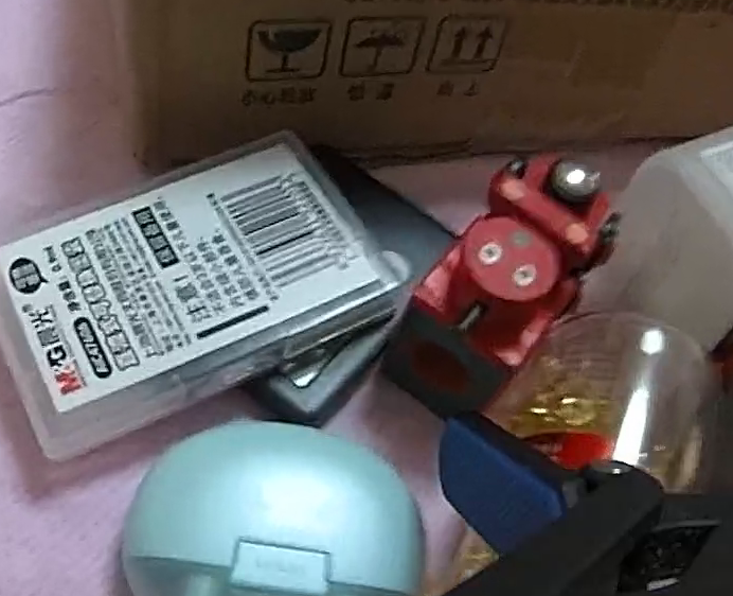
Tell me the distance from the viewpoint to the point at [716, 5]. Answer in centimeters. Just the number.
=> 20.5
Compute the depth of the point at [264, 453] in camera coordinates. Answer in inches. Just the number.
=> 6.0
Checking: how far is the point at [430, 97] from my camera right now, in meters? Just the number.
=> 0.211
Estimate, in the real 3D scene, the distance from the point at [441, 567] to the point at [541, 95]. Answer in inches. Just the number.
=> 5.2
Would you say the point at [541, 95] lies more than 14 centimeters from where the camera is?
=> yes
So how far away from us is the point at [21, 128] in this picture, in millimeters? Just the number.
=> 207
